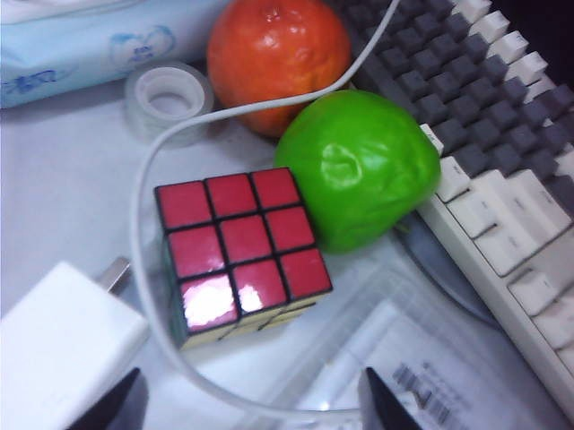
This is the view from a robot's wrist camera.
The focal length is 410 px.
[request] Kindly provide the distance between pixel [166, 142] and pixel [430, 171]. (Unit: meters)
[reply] Around 0.140 meters.
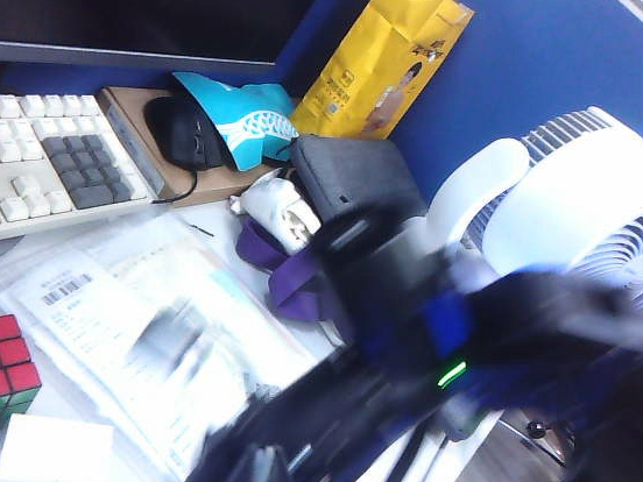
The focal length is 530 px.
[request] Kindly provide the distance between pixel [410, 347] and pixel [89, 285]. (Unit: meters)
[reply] Around 0.334 meters.
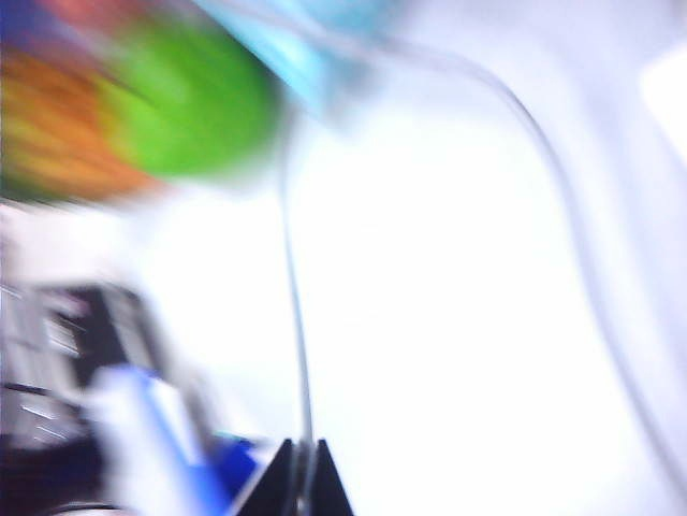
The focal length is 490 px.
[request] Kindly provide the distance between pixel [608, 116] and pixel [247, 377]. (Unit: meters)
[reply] Around 0.241 meters.
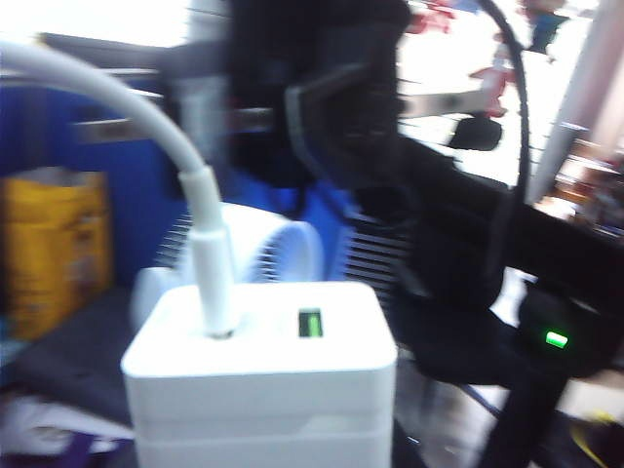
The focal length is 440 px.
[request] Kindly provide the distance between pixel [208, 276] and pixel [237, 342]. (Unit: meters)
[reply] Around 0.014 meters.
